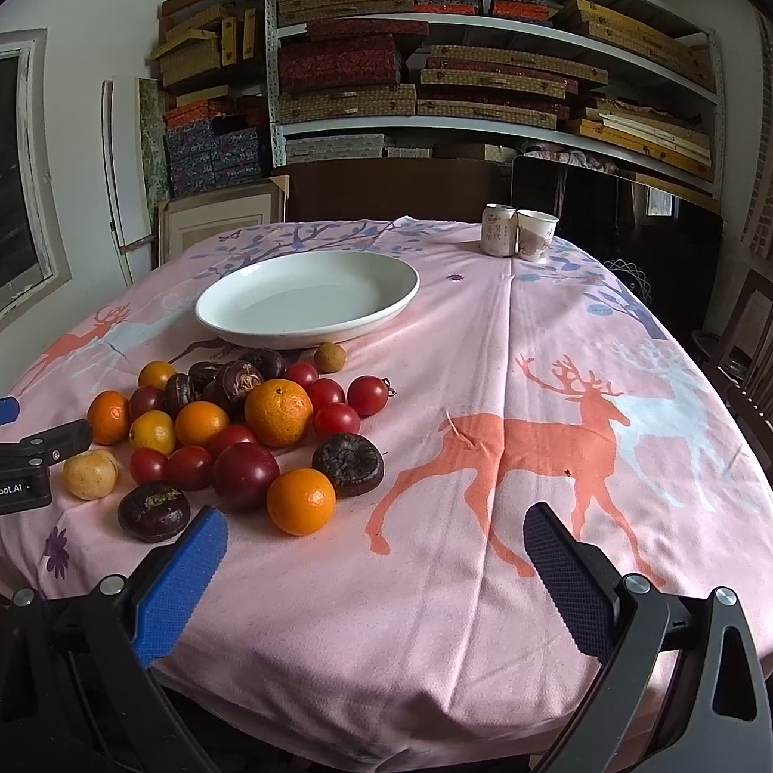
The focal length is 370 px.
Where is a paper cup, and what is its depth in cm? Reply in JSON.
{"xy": [535, 227], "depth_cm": 52.3}
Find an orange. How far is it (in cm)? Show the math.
Pixel: (300, 499)
Endpoints: (289, 470), (313, 532)
Span in the image = √((313 − 289)² + (532 − 470)²) = 66 px
Real span ≈ 3.5 cm
Depth = focal length × real span / span in the image = 370 × 3.5 / 66 = 19.6 cm
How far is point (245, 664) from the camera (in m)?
0.125
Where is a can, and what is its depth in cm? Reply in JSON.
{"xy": [499, 219], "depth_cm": 54.4}
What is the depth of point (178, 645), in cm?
12.9
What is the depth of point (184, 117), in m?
1.142
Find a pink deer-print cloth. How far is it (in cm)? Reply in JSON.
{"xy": [403, 637], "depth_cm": 13.8}
